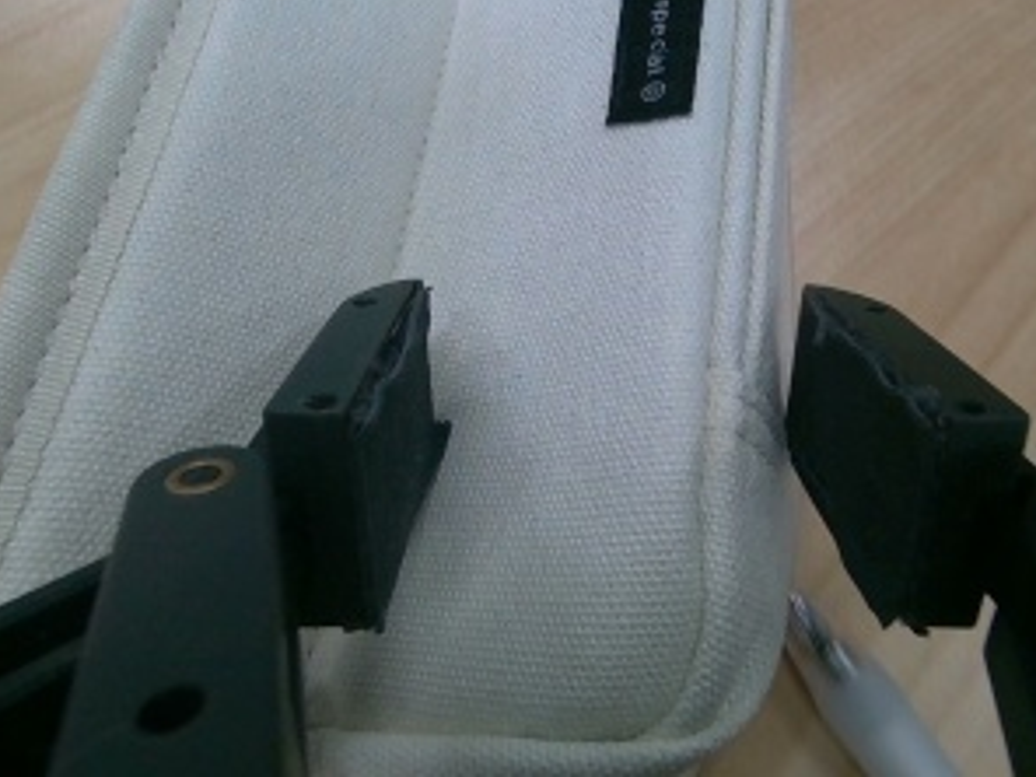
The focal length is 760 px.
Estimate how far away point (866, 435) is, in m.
0.08
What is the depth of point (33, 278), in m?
0.11
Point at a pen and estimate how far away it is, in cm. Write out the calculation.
Pixel: (873, 715)
Endpoints: (826, 724), (886, 676)
Size in the image = √((886 - 826)² + (724 - 676)²) = 77 px
Physical size ≈ 1.1 cm
Distance from the camera = focal length × physical size / size in the image = 760 × 1.1 / 77 = 10.9 cm
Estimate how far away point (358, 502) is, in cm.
7.5
